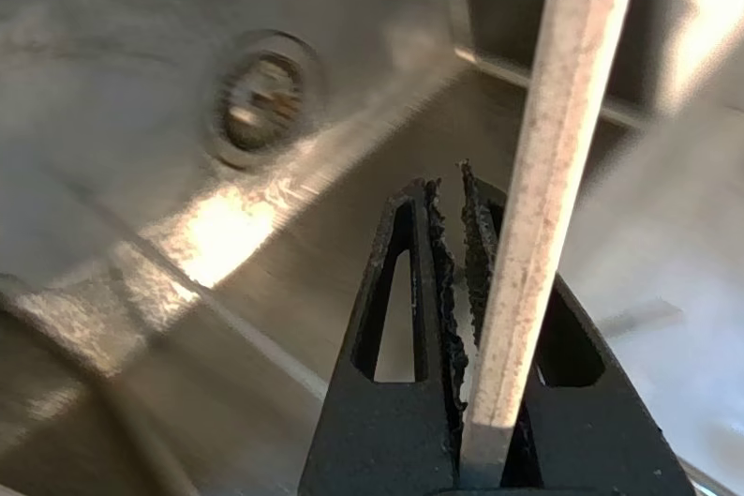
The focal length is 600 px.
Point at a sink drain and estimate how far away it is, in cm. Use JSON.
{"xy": [265, 97], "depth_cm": 49.3}
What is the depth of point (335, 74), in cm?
53.4
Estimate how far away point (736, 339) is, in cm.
51.3
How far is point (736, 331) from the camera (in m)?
0.518
